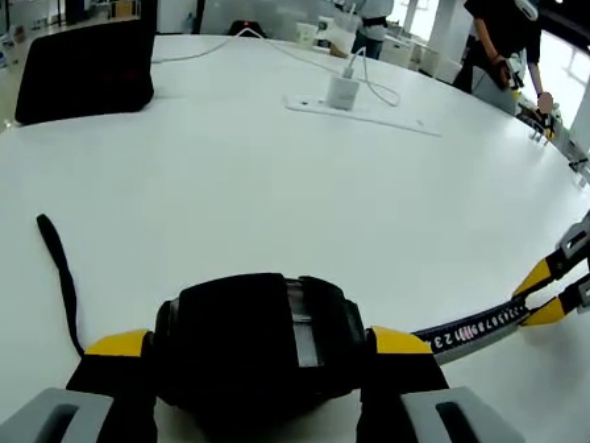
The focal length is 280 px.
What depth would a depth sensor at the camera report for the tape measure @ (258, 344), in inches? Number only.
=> 3.0
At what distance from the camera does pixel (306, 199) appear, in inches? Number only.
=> 10.3
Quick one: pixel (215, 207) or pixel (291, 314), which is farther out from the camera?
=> pixel (215, 207)
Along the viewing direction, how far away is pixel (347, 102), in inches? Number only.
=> 16.9
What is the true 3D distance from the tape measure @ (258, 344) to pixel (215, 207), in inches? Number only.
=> 6.8
